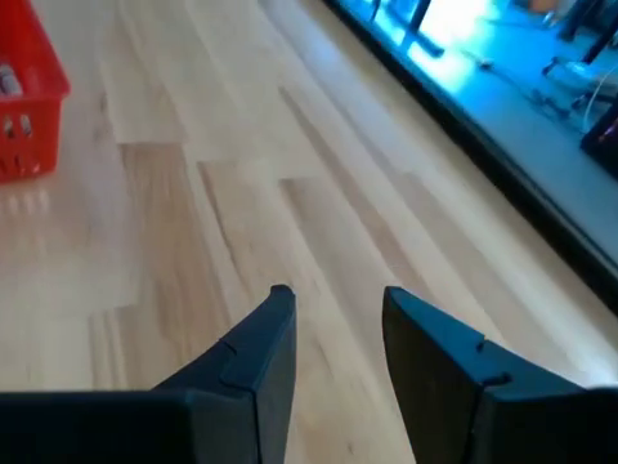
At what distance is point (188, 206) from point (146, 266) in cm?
4.8

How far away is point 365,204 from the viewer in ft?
0.935

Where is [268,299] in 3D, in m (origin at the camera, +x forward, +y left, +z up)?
(0.094, 0.009, -0.015)

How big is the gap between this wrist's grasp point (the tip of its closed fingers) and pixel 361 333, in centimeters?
11.1

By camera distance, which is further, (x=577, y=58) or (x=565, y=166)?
(x=577, y=58)

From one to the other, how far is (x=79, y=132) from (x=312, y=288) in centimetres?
17.5

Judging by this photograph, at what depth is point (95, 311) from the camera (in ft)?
0.604

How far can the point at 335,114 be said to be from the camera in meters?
0.357

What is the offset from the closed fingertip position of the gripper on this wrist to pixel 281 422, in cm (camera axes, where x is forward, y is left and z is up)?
(-3.3, 1.5, -1.6)

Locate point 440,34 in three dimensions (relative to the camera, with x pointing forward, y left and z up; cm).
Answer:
(332.8, -105.6, 158.4)

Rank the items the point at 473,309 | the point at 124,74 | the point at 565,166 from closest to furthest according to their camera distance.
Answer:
1. the point at 473,309
2. the point at 124,74
3. the point at 565,166

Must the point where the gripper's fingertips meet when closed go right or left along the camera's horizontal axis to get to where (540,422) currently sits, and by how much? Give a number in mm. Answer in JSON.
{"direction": "right", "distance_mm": 16}

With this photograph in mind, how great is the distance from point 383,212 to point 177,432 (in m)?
0.260

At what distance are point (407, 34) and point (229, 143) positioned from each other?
10.772 feet

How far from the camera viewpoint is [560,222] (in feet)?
1.017

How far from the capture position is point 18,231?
200 millimetres

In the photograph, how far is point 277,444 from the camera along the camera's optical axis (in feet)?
0.239

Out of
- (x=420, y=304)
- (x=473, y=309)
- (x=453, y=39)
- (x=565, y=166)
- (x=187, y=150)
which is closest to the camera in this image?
(x=420, y=304)

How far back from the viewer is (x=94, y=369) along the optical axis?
0.550 ft

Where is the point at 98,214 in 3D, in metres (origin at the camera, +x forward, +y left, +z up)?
(0.220, 0.112, 0.009)

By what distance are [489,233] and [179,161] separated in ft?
0.724

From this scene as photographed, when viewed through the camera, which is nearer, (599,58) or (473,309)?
(473,309)

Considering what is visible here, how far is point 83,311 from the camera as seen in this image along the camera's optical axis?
0.599 ft

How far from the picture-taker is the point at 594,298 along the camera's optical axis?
0.928ft

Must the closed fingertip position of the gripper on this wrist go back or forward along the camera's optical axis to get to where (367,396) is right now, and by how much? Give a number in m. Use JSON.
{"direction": "forward", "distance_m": 0.083}

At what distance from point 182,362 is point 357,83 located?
0.321 m

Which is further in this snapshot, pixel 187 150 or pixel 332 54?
pixel 332 54
